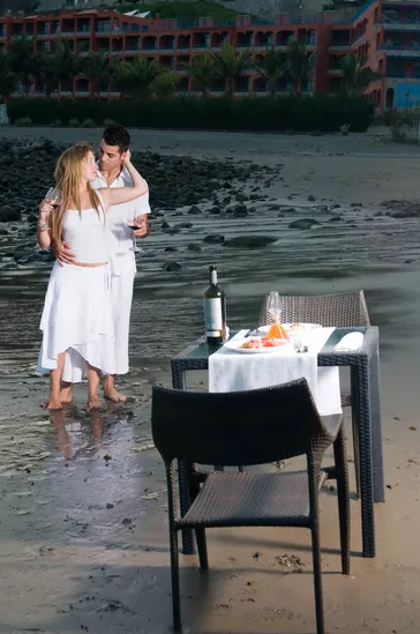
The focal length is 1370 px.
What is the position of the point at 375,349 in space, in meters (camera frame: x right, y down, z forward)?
(0.75, 0.15, 6.25)

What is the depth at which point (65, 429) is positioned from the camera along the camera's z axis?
805cm

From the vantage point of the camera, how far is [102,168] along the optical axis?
858 cm

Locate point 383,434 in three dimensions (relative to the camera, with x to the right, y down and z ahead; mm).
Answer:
(943, 639, 7445)

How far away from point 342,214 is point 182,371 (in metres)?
19.4

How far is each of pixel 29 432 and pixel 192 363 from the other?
8.41 ft

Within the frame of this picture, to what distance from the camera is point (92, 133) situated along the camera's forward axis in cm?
7241

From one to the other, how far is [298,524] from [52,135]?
231 ft

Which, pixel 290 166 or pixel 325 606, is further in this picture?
pixel 290 166

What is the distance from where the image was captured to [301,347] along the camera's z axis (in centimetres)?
568

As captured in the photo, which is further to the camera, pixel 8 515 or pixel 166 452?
pixel 8 515

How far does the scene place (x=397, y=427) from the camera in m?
7.56

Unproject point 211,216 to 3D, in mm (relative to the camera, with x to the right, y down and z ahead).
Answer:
(32, -1858, 25403)

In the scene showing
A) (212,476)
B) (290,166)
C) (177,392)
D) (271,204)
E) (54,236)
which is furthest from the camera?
(290,166)

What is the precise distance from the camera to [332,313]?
6.87 meters

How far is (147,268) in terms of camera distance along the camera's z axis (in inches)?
675

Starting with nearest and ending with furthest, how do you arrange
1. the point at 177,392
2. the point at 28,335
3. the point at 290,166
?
the point at 177,392 → the point at 28,335 → the point at 290,166

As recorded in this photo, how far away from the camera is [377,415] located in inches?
245

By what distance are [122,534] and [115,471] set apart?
41.9 inches

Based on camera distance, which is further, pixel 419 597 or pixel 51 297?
pixel 51 297

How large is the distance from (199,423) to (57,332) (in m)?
3.86

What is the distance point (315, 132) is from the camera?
78970mm

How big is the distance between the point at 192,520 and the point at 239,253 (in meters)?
13.8
